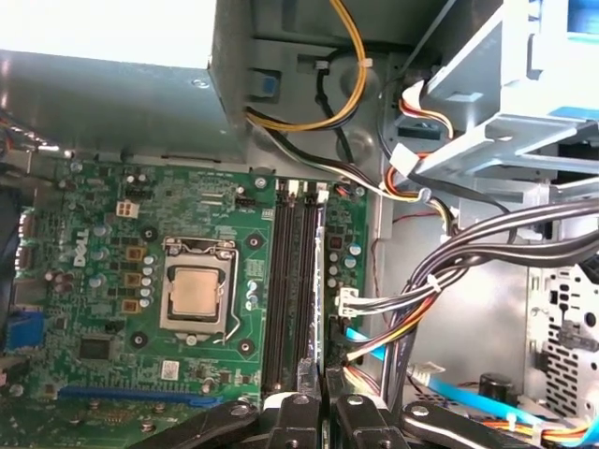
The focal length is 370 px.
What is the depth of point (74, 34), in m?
0.128
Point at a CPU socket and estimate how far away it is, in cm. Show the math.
Position in the image: (200, 266)
Endpoints: (197, 334), (201, 239)
Apparent size = sqrt((201 - 197)**2 + (334 - 239)**2) = 95 px
Real size ~ 6.6 cm
Depth = focal length * real size / apparent size = 370 * 6.6 / 95 = 25.7 cm
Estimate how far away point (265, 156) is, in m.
0.285
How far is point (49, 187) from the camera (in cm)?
24.9
